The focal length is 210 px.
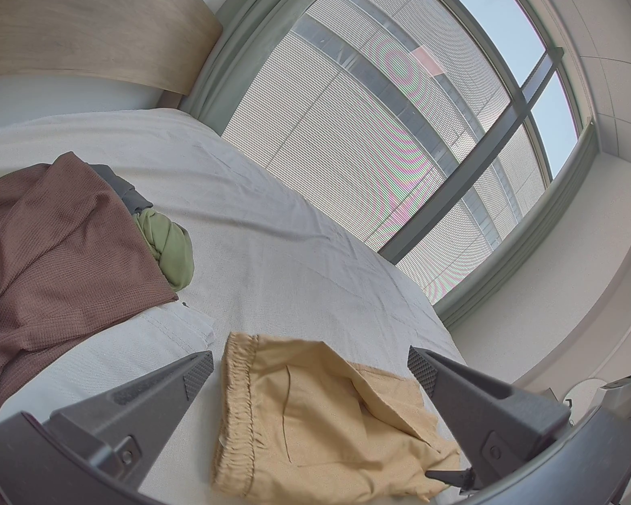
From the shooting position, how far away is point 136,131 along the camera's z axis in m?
0.41

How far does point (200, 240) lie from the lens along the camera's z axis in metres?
0.35

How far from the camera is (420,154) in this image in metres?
1.19

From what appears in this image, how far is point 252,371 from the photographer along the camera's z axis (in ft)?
0.65

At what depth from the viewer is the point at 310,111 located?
39.75 inches

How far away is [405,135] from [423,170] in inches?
10.38

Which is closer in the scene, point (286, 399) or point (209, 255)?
point (286, 399)

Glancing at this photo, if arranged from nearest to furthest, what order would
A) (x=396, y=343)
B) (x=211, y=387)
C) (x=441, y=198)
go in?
(x=211, y=387) < (x=396, y=343) < (x=441, y=198)

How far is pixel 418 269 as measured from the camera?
1529 mm

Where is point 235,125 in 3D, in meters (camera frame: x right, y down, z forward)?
(-0.434, -0.699, 0.989)

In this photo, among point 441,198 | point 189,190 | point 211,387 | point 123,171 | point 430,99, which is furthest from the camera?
point 441,198

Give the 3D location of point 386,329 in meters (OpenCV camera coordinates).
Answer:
(0.211, 0.230, 0.589)

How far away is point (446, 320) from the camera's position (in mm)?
1693

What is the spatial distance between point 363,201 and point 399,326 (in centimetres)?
86.9

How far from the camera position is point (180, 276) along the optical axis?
0.796ft

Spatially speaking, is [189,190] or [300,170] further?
[300,170]

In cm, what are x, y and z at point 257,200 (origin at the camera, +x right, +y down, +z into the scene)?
(-18.5, -16.5, 64.1)

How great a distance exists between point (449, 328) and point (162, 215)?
2226mm

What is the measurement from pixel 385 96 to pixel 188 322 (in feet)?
4.49

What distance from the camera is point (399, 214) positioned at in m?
1.41

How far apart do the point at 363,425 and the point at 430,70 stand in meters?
1.62

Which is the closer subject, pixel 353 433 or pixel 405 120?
pixel 353 433

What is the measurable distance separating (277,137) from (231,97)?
1.078ft
